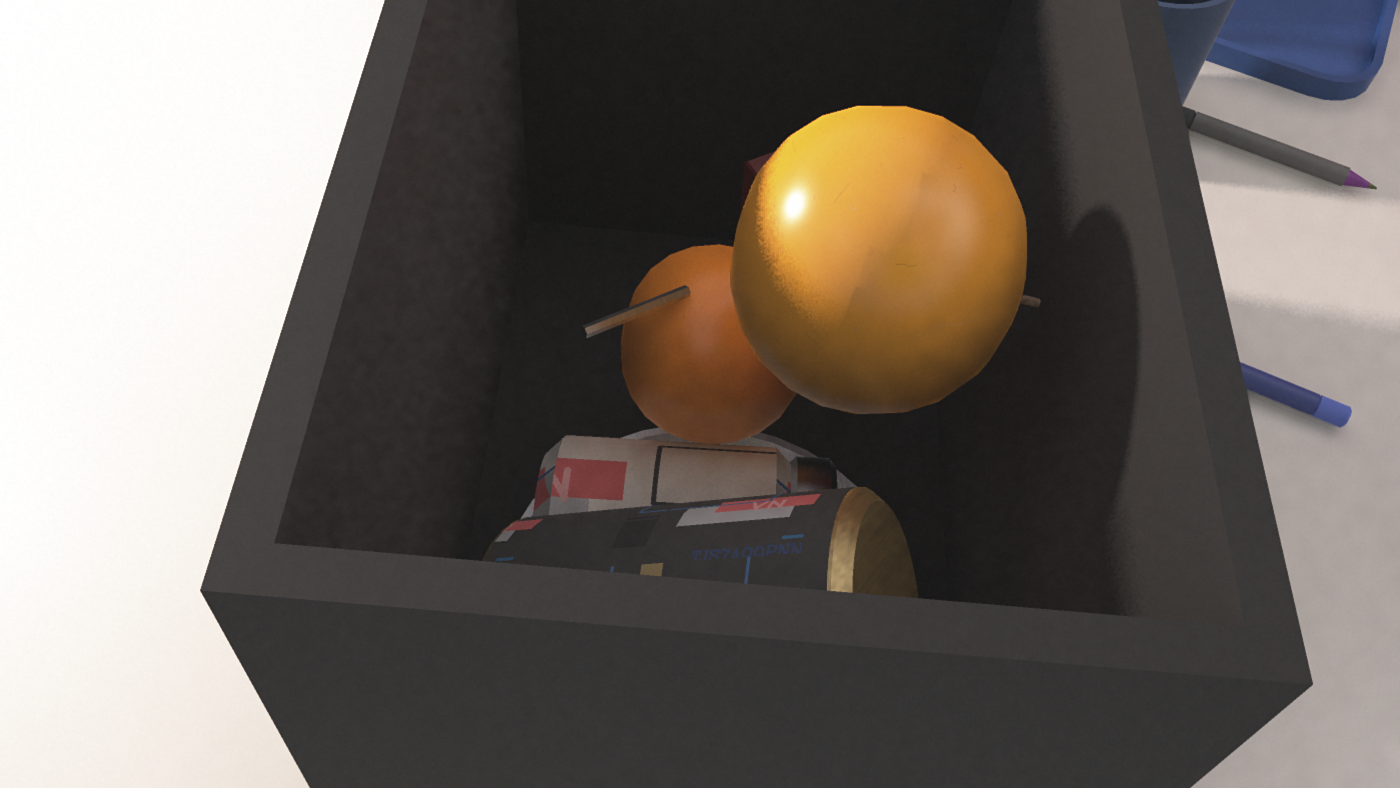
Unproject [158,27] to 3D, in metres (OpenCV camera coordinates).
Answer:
(-0.266, -0.180, 0.631)

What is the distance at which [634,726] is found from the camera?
26.9 centimetres

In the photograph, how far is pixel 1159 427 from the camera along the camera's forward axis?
0.29 metres

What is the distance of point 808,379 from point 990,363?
13.9 centimetres

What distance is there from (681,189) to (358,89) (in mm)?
258

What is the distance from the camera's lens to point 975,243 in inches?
12.19

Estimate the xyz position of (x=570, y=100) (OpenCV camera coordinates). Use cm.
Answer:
(-5.2, -11.7, 51.2)

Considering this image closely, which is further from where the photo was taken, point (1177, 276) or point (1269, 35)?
point (1269, 35)

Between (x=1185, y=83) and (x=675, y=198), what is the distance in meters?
0.24

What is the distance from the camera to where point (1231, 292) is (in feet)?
1.91

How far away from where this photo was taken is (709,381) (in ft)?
1.32

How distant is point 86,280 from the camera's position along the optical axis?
0.54 meters

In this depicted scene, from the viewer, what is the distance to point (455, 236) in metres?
0.39

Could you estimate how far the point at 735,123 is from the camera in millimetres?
517

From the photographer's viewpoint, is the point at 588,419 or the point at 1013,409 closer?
the point at 1013,409

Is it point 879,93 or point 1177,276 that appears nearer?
point 1177,276

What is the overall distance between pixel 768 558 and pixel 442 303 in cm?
13.1
